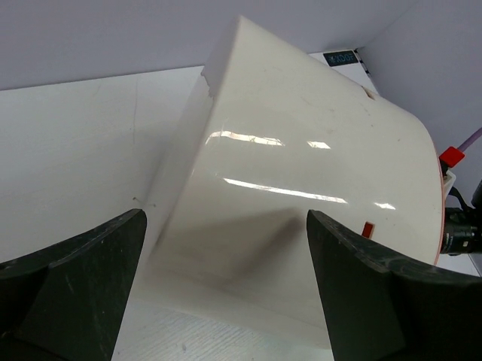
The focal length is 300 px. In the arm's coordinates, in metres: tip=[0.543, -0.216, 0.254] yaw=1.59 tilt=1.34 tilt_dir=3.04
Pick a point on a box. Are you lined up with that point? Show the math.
Box: at (301, 165)
Going straight down, the gripper lands at: (224, 216)
Error right in the picture ≈ 0.027 m
Error up in the picture ≈ 0.022 m
Picture right, in the arm's axes = (cos(yaw), sin(yaw)) = (cos(1.59), sin(1.59)) = (-0.019, 1.000)
Picture up, in the arm's axes = (-sin(yaw), cos(yaw)) = (-1.000, -0.019)
Move = error right · picture right + error up · picture up = 0.027 · (-0.019, 1.000) + 0.022 · (-1.000, -0.019) = (-0.023, 0.027) m
Goal = tip + move = (0.543, -0.216) + (-0.023, 0.027) = (0.520, -0.189) m
Distance to move = √((-0.023)² + 0.027²) = 0.035 m
Lined up (within 0.02 m)? 0.035 ≥ 0.02, so no
